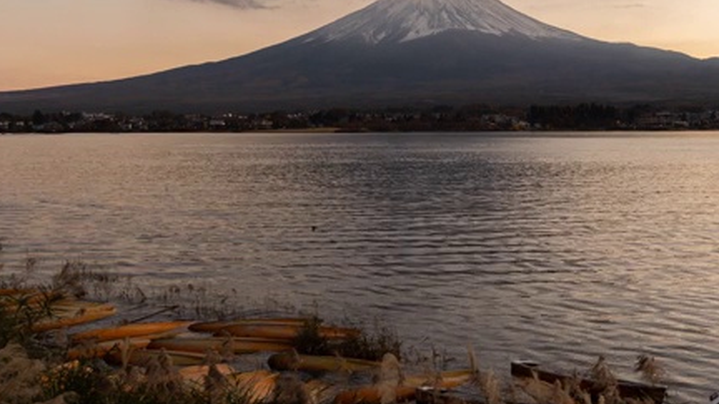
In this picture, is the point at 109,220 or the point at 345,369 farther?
the point at 109,220

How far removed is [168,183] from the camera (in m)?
73.0

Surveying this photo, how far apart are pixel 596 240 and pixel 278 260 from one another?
13392mm

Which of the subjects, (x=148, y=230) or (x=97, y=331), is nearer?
(x=97, y=331)

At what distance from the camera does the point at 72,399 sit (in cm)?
891

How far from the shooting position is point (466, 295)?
2572cm

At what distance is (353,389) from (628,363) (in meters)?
6.61

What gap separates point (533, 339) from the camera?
2007 centimetres

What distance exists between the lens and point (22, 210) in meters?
50.9

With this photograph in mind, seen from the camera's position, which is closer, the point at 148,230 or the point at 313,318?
the point at 313,318

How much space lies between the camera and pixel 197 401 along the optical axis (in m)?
8.94

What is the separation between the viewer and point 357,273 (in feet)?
99.3

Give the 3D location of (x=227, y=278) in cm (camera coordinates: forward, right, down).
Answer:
(2928, -410, 238)

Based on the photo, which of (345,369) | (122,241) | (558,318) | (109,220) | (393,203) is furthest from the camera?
(393,203)

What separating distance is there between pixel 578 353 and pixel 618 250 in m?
16.6

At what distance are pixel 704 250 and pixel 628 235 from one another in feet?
17.4

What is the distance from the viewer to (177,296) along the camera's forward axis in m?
25.6

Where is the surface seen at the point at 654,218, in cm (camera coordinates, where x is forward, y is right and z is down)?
(4603, 1485, 84)

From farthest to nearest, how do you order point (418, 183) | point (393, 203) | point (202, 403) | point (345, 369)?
point (418, 183) > point (393, 203) > point (345, 369) > point (202, 403)

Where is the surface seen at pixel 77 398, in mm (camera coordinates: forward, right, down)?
(9219, -2726, 1902)

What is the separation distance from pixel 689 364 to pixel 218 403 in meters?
11.9

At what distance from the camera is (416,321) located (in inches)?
886

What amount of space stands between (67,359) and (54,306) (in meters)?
8.41
